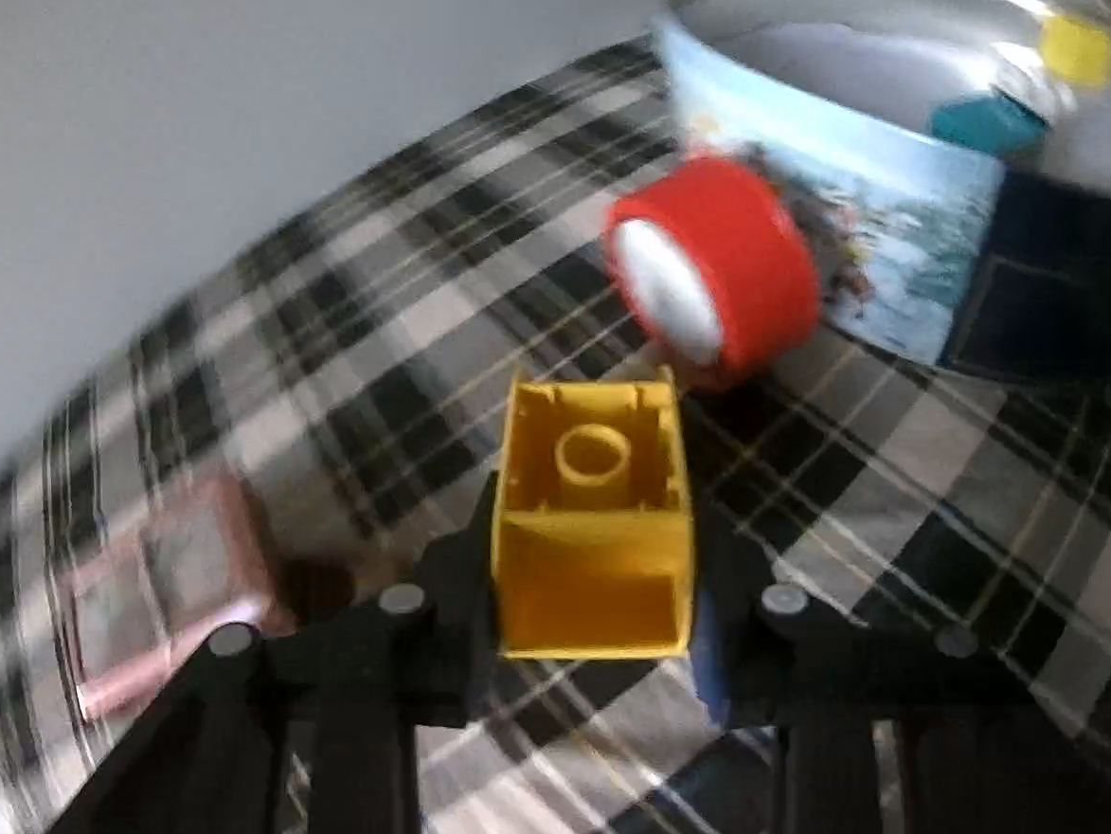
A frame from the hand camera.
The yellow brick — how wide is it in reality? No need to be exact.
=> I'd estimate 33 millimeters.
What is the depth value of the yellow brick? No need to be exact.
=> Estimated at 90 millimeters.
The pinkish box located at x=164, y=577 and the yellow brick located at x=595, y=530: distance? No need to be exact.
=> Estimated: 110 millimeters.
